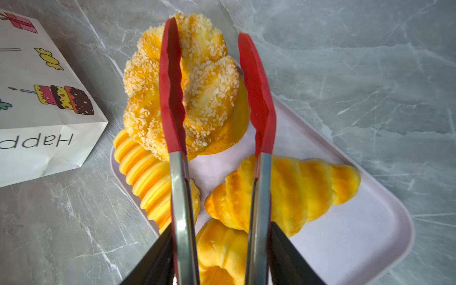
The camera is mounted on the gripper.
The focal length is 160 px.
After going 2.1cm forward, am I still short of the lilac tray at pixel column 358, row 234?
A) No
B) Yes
B) Yes
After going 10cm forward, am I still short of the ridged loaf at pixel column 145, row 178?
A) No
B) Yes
A) No
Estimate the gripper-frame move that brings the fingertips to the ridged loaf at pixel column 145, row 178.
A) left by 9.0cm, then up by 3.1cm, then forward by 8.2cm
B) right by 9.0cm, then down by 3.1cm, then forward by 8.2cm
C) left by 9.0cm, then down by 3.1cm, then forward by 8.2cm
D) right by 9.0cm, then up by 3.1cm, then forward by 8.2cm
C) left by 9.0cm, then down by 3.1cm, then forward by 8.2cm
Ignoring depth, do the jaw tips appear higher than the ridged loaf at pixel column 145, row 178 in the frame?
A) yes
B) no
B) no
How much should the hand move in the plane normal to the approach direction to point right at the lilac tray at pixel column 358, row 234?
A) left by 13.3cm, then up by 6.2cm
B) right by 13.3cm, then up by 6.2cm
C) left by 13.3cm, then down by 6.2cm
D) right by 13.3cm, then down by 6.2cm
D) right by 13.3cm, then down by 6.2cm
